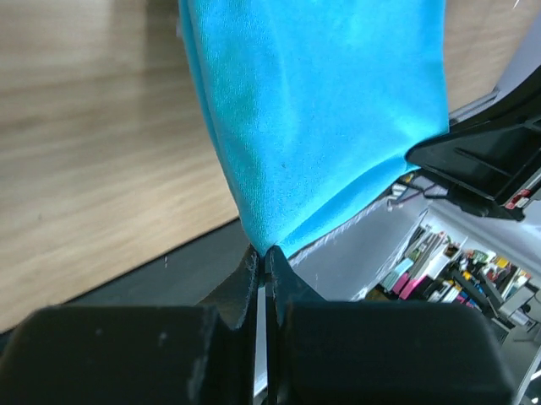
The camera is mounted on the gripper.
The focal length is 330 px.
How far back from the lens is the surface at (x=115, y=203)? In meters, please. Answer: 0.179 m
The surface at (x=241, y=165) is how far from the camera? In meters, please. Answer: 0.143 m
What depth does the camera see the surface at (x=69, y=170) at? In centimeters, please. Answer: 15.1 cm
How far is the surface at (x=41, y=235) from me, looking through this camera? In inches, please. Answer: 6.3 in
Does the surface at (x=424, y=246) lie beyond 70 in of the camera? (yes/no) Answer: no
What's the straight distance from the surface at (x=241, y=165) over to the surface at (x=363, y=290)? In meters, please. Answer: 0.818 m
